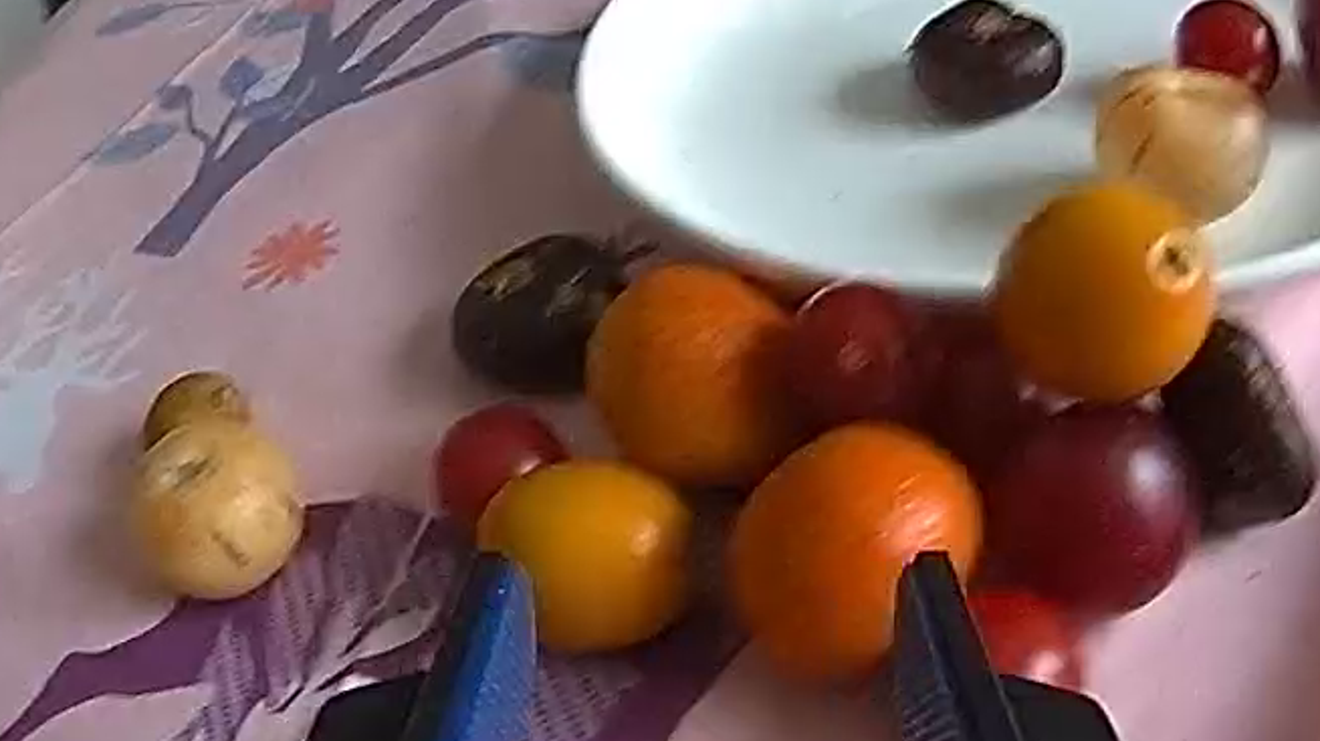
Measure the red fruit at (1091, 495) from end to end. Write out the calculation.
Physical size ≈ 3.5 cm
Edges: (1091, 406), (1091, 610)
Size in the image = 610 − 406 = 204 px
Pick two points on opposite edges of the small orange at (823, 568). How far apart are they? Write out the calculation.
Physical size ≈ 4.4 cm
Edges: (753, 637), (944, 451)
Size in the image = √((944 − 753)² + (637 − 451)²) = 267 px
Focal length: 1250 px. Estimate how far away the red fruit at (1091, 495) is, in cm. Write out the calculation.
Distance = focal length × physical size / size in the image = 1250 × 3.5 / 204 = 21.4 cm
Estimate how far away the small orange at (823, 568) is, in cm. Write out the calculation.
Distance = focal length × physical size / size in the image = 1250 × 4.4 / 267 = 20.6 cm
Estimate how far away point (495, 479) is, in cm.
24.5
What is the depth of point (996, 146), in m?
0.319
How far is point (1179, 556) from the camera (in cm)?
20.0
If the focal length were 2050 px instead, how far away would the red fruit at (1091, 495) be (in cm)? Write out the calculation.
Distance = focal length × physical size / size in the image = 2050 × 3.5 / 204 = 35.2 cm
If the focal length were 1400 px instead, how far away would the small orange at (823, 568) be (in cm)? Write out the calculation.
Distance = focal length × physical size / size in the image = 1400 × 4.4 / 267 = 23.1 cm
